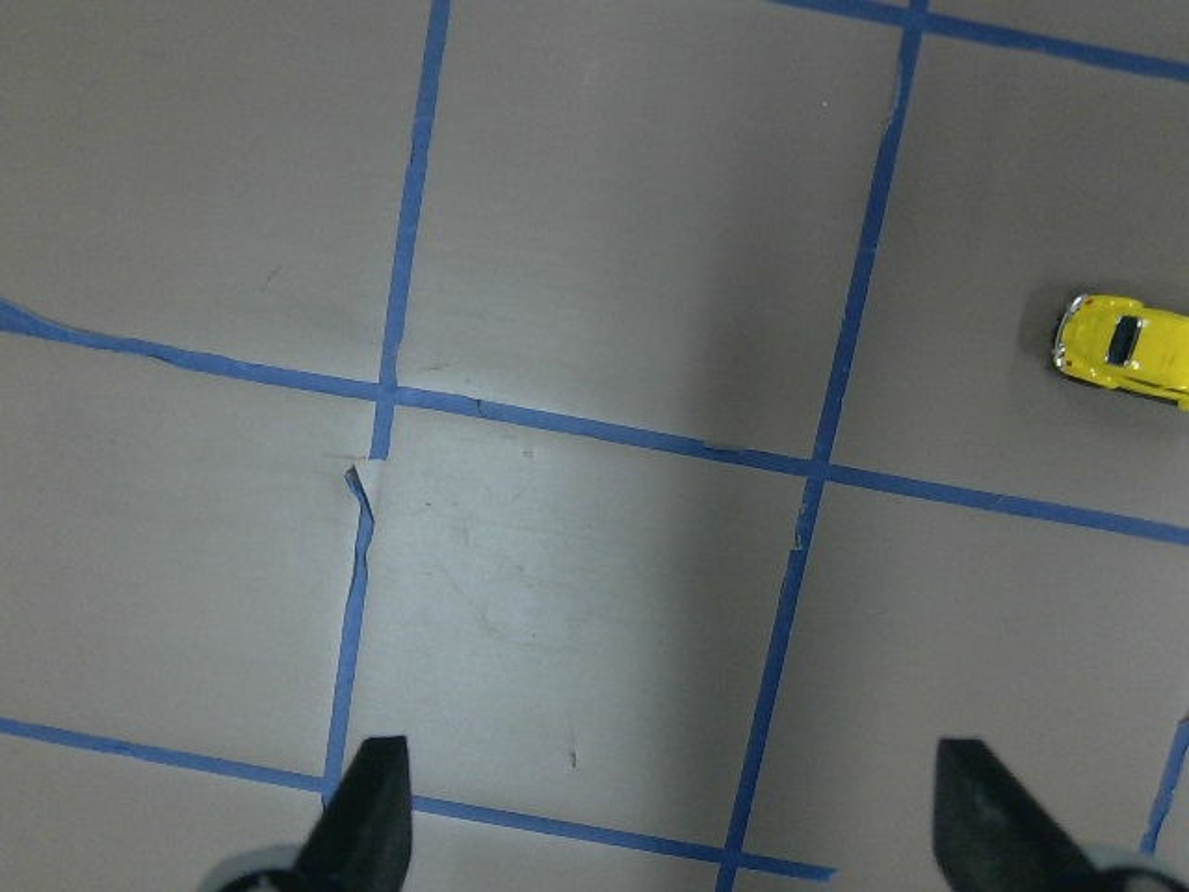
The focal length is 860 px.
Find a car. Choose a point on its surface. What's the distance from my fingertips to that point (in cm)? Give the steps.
Where the fingertips would meet: at (666, 758), depth ≈ 16.0 cm
Car: at (1117, 342), depth ≈ 43.5 cm
Ahead = object depth - fingertip depth = 43.5 - 16.0 = 27.5 cm
Right of the fingertips ≈ 25.0 cm
Down from the fingertips ≈ -11.1 cm
Total distance = √(ahead² + right² + down²) = √(27.5² + 25.0² + (-11.1)²) = 38.8 cm
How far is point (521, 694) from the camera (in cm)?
50.2
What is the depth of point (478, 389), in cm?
47.4
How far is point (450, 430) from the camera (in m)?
0.478
